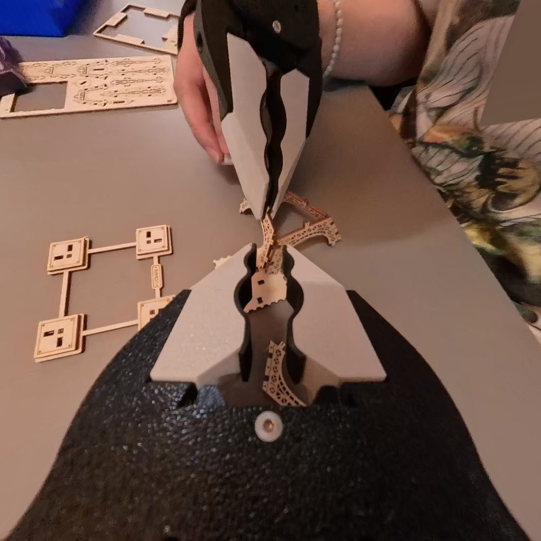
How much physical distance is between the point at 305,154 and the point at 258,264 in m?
0.13

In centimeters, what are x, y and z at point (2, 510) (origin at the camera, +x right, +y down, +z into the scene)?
(-13.4, 12.0, 11.3)

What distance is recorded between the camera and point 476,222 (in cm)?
20.8

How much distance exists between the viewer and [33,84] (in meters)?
0.24

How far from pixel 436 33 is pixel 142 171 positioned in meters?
0.30

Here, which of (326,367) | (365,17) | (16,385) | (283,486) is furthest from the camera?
(365,17)

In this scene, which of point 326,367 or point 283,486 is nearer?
point 283,486

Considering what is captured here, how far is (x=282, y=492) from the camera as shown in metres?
0.04

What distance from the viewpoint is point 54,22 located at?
0.864 ft

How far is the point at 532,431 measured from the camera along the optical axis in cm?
14.3

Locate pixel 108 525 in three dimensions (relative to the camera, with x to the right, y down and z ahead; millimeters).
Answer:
(-27, 42, 38)

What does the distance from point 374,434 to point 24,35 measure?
0.51 m

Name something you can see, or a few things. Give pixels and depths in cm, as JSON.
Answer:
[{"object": "grey table", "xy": [117, 175], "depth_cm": 20.1}]

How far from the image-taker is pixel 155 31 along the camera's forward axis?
0.30 meters

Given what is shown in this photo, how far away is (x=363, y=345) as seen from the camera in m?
0.07

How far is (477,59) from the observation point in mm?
182

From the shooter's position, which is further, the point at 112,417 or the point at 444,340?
the point at 444,340

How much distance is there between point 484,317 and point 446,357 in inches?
1.92
